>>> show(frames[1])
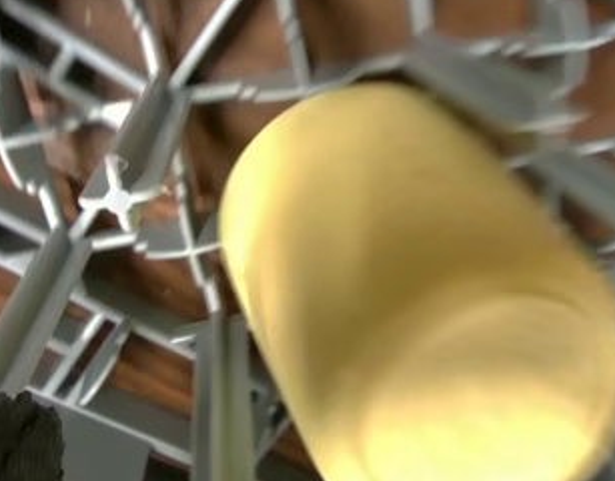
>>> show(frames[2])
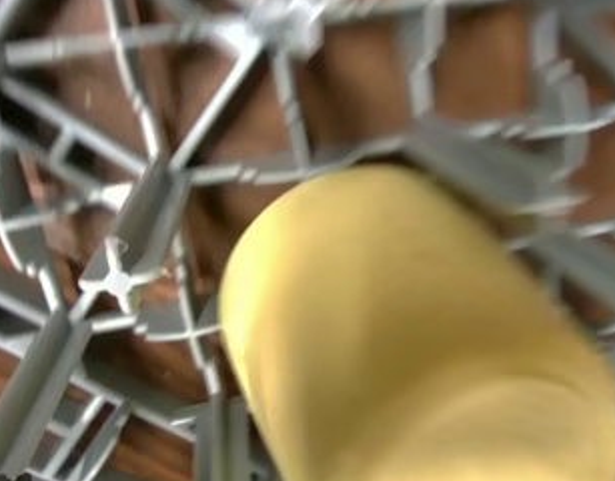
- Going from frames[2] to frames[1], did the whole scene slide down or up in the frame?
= up
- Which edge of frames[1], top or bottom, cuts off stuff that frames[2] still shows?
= top
